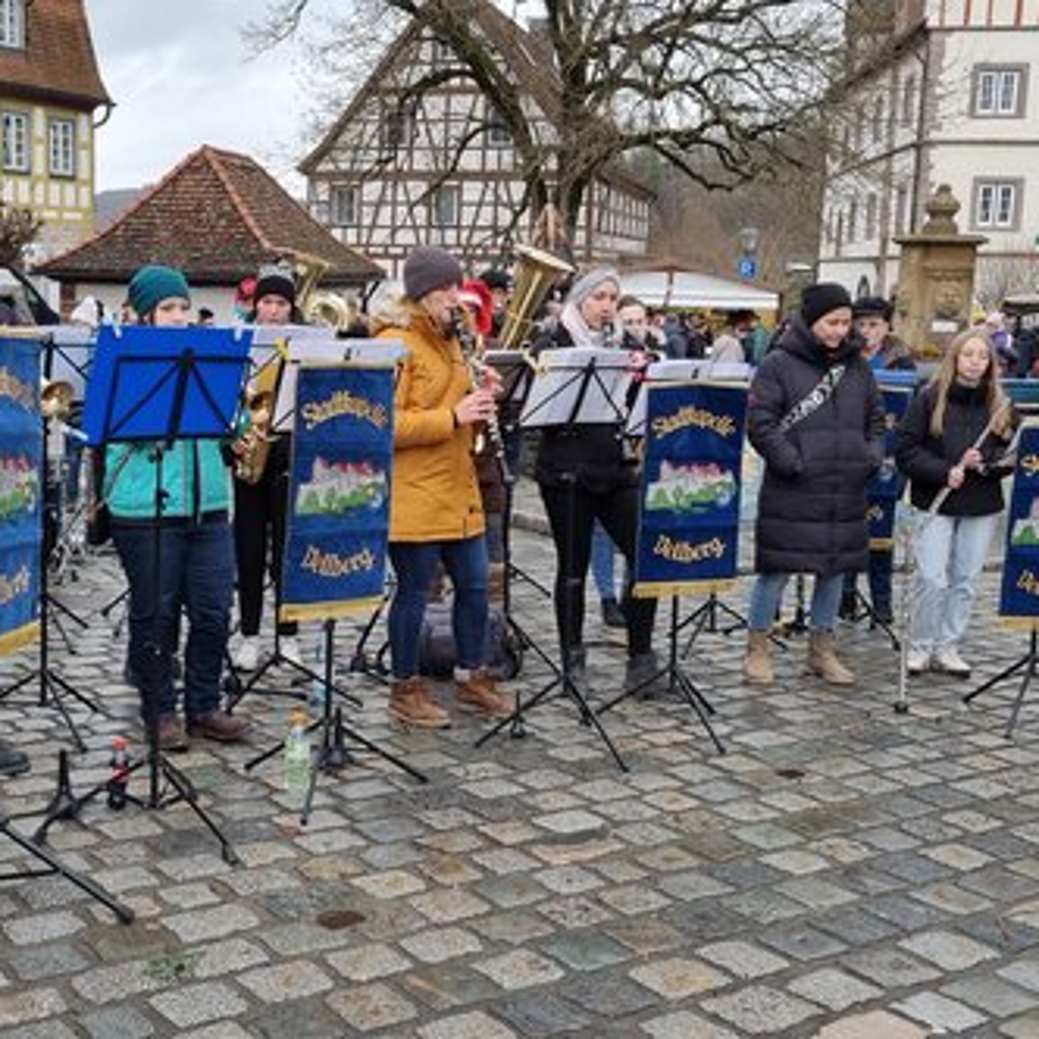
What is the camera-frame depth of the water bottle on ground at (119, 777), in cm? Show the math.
Edges: (122, 735), (116, 811)
Physical span across the view ≈ 28.4 cm
Span in pixels = sqrt((122 - 116)^2 + (811 - 735)^2) = 76 px
Focal length ≈ 1420 px
Distance = focal length * physical span / span in pixels = 1420 * 28.4 / 76 = 530.6 cm
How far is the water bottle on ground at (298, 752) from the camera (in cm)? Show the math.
Edges: (298, 709), (298, 805)
Physical span across the view ≈ 35.7 cm
Span in pixels = 805 - 709 = 96 px
Distance = focal length * physical span / span in pixels = 1420 * 35.7 / 96 = 528.1 cm
